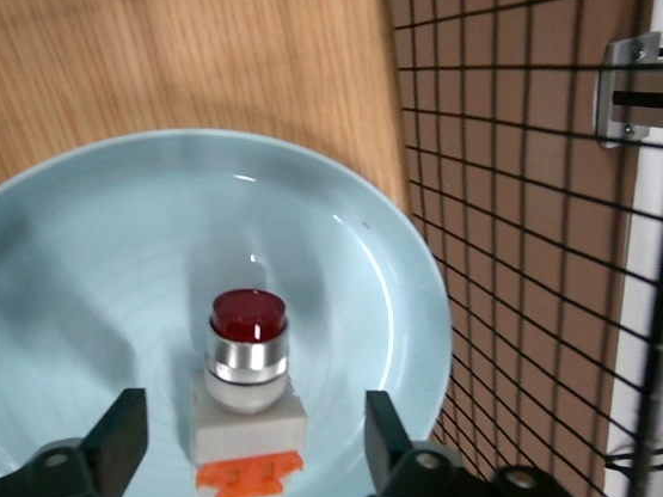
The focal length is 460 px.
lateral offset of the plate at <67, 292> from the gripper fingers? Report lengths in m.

Something like 0.060 meters left.

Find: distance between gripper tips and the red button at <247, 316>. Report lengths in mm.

It measures 43 millimeters.

